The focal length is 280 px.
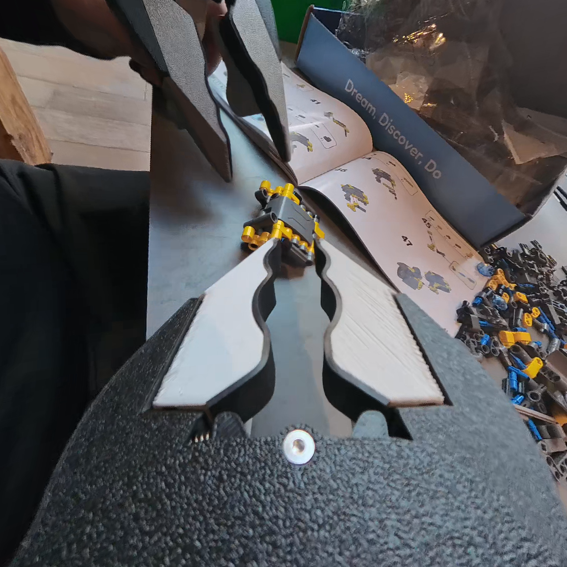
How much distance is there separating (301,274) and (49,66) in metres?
1.560

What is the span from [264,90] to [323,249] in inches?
5.45

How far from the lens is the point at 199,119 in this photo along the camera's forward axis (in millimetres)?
166

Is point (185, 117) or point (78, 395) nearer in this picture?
point (185, 117)

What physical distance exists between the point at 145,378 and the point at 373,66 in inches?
14.87

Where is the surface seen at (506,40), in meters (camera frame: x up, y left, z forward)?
(0.270, -0.248, 0.276)

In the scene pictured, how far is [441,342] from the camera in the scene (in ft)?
0.252

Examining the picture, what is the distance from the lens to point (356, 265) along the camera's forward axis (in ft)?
0.364

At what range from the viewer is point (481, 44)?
27.1 cm

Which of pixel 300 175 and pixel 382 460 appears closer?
pixel 382 460

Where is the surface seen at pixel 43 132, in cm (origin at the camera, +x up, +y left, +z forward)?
(51.7, 80.5, 96.6)

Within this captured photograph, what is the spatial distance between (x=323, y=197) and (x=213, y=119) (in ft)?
0.376

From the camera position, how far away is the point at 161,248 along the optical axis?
0.588ft

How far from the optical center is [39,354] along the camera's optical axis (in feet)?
0.593

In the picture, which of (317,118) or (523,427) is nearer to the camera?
(523,427)

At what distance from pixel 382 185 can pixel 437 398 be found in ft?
0.782

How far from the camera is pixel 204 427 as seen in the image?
0.064 m

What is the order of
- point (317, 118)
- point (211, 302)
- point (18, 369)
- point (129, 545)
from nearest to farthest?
point (129, 545) < point (211, 302) < point (18, 369) < point (317, 118)

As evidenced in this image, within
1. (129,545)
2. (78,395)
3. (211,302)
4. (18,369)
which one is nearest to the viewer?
(129,545)

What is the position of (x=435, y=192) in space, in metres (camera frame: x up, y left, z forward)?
(0.099, -0.165, 0.283)

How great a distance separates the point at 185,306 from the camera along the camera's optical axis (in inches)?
3.68

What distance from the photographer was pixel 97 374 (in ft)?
0.760

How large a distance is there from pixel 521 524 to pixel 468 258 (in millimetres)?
280
